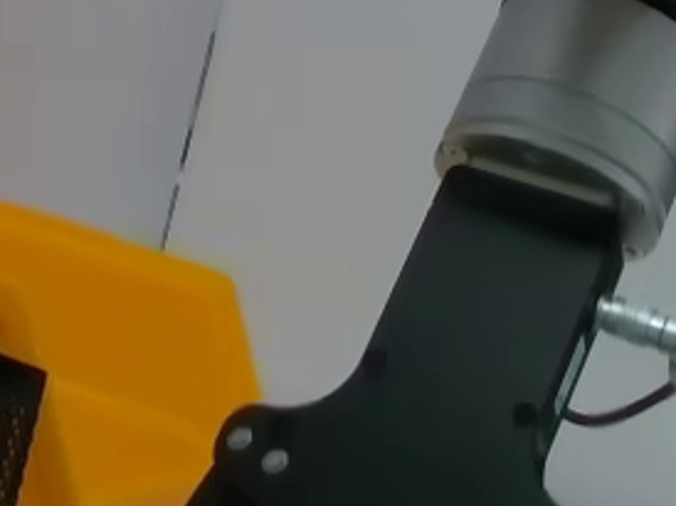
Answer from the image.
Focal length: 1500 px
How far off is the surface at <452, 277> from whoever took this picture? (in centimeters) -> It's roughly 32.9 centimeters from the lens.
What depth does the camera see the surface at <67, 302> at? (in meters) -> 0.582 meters, roughly.
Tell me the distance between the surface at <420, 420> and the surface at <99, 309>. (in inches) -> Straight line: 11.2 inches.
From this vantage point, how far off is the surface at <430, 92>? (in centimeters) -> Roughly 85.4 centimeters from the viewpoint.
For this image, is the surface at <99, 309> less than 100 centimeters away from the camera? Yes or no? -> yes
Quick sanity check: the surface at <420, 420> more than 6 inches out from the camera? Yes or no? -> yes
